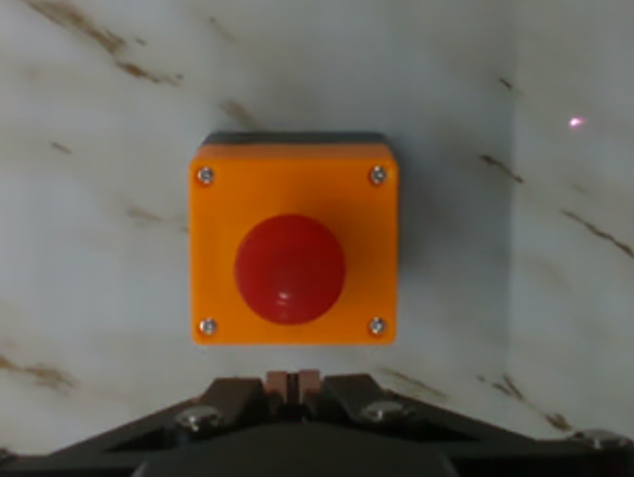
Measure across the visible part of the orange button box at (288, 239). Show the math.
True size ≈ 7.7 cm
Edges: (190, 239), (397, 239)
Apparent size = 397 − 190 = 207 px
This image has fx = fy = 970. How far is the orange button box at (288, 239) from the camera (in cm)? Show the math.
Distance = focal length × true size / apparent size = 970 × 7.7 / 207 = 36.1 cm
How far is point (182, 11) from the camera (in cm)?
41.4
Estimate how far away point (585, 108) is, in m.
0.42
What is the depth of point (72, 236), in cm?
42.9
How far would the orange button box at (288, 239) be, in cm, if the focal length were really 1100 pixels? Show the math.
Distance = focal length × true size / apparent size = 1100 × 7.7 / 207 = 40.9 cm
